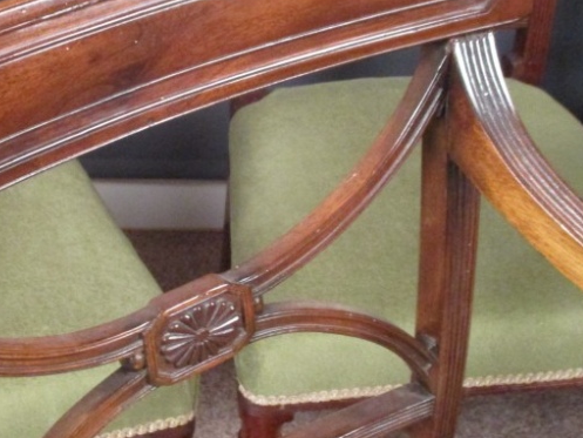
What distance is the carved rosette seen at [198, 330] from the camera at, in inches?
The carved rosette seen at [198, 330] sits about 34.8in away.
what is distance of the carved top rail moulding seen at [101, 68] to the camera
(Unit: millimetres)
That's 806mm.
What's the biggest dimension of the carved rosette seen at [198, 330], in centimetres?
Maybe 8.2cm.
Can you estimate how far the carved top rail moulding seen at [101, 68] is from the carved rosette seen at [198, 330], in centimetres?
approx 18.6cm
